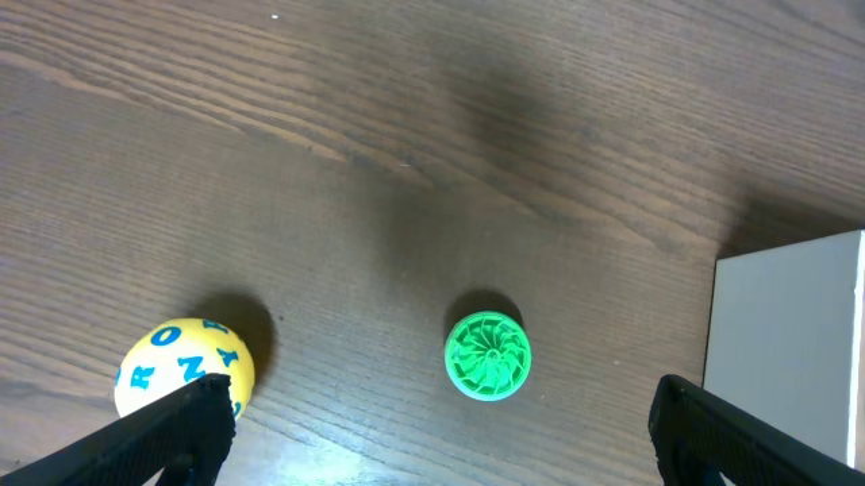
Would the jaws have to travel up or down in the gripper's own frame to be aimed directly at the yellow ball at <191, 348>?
down

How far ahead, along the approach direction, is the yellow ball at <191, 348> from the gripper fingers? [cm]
approximately 10.3 cm

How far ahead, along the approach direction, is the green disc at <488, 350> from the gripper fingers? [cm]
approximately 13.3 cm

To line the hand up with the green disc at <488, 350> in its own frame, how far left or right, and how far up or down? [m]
right 0.031 m, down 0.097 m

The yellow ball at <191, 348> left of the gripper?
yes

